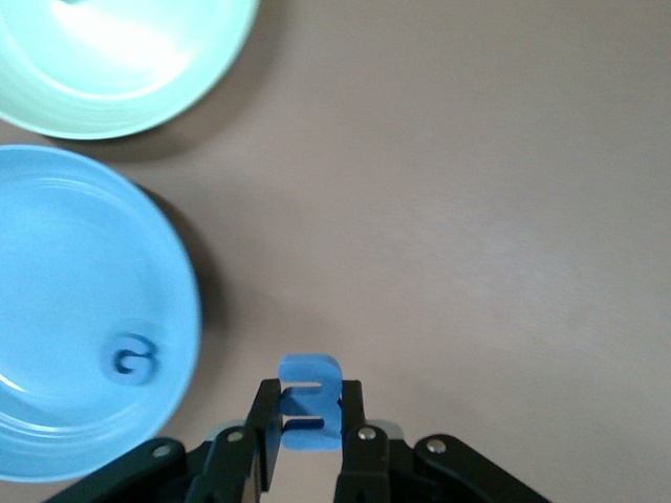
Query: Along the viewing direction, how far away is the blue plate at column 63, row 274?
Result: 26.5 centimetres
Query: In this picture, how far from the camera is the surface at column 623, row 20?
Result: 25.4 centimetres
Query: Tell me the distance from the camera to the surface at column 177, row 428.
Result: 27.3 centimetres
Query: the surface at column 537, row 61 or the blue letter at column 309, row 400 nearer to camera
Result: The blue letter at column 309, row 400
